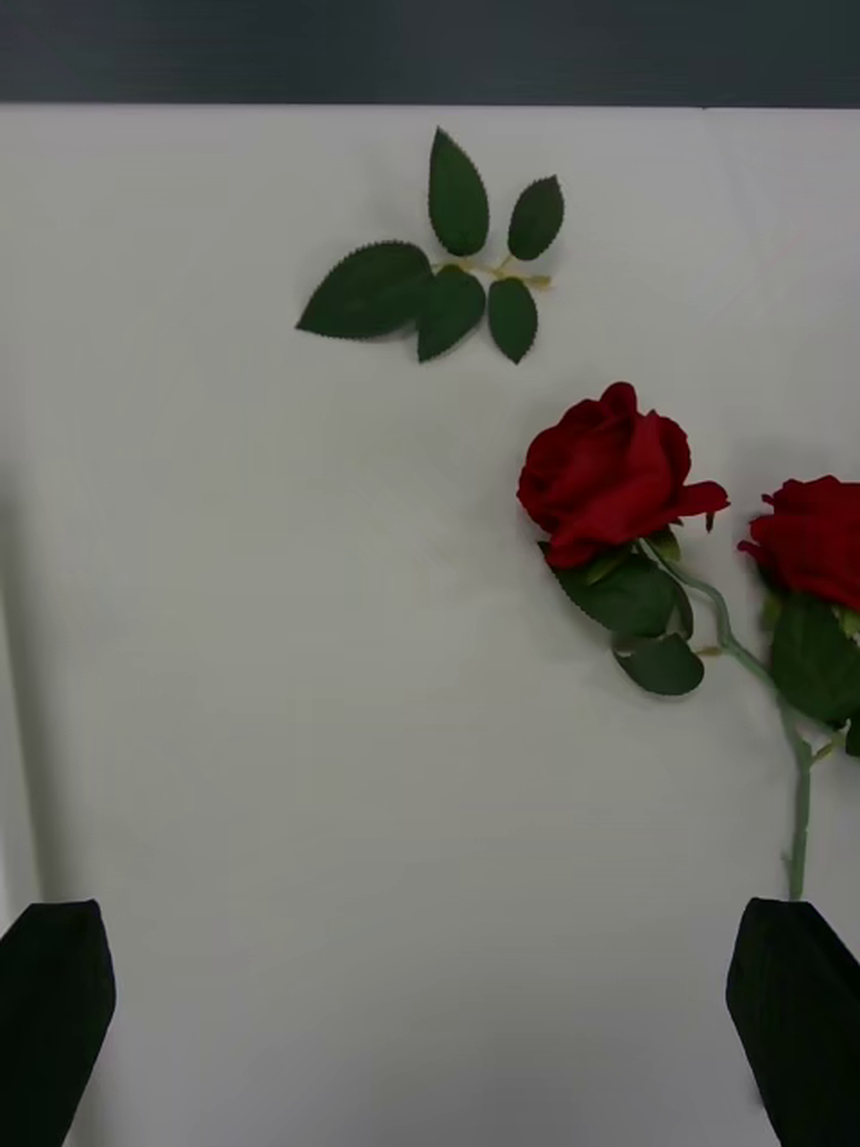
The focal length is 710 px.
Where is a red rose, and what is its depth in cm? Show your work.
Pixel: (601, 475)
Endpoints: (527, 512), (685, 438)
Span in pixels = √((685 - 527)² + (512 - 438)²) = 174 px
Physical span ≈ 8.2 cm
Depth = focal length × physical span / span in pixels = 710 × 8.2 / 174 = 33.5 cm
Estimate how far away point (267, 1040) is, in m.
0.289
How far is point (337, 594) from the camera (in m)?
0.332
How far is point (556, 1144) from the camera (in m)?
0.308
